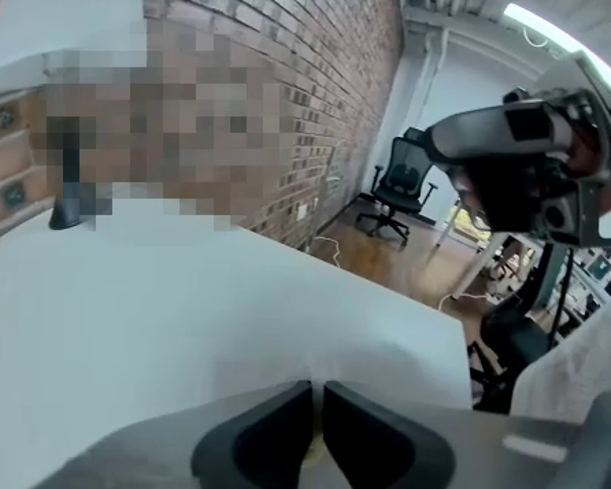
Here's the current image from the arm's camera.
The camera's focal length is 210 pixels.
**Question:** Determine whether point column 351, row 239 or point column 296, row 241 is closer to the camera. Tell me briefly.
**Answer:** Point column 296, row 241 is nearer the lens.

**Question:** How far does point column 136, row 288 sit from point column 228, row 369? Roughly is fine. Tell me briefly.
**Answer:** About 106 mm.

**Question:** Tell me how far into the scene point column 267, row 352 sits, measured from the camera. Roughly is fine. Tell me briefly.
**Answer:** Approximately 120 mm.

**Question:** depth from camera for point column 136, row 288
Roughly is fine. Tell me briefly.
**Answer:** I'd estimate 140 mm.

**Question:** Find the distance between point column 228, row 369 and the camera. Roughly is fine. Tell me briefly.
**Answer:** Roughly 105 mm.

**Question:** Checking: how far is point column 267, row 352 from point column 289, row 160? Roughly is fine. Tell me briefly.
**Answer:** approx 950 mm

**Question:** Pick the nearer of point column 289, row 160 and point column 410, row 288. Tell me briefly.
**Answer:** Point column 289, row 160 is the nearer one.

